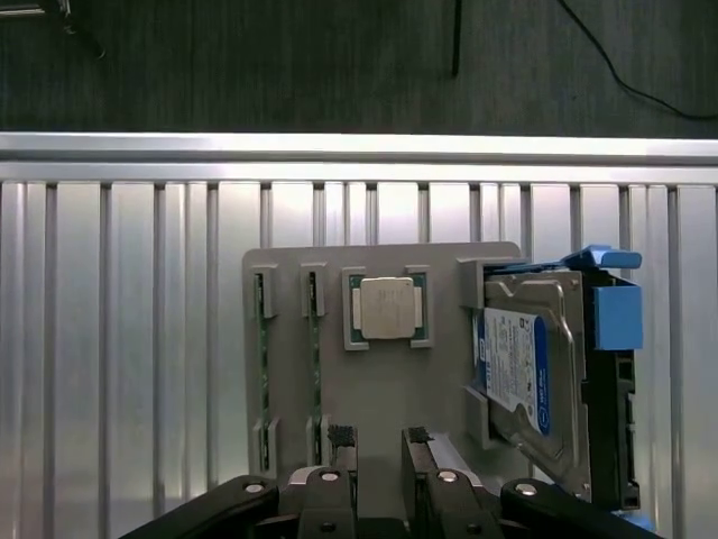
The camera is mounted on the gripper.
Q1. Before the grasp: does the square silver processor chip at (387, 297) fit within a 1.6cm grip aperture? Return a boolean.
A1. false

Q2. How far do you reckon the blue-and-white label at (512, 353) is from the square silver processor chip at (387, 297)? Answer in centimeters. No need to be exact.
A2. Measured point to point, the blue-and-white label at (512, 353) and the square silver processor chip at (387, 297) are 9cm apart.

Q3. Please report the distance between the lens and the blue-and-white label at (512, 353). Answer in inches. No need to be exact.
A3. The range from the camera to the blue-and-white label at (512, 353) is 10in.

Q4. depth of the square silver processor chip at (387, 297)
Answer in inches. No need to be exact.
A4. The z-distance from the camera to the square silver processor chip at (387, 297) is 12in.

